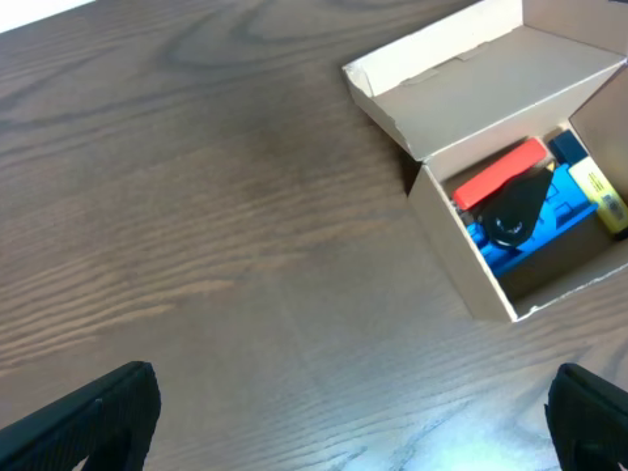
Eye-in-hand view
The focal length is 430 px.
farther from viewpoint the point at (55, 56) vs the point at (221, 408) ... The point at (55, 56)
distance camera to the point at (81, 141) ... 46 centimetres
lens-to-point at (212, 302) distance ... 41 centimetres
depth of the point at (476, 347) ... 38 centimetres
distance camera to the point at (385, 73) ... 41 centimetres
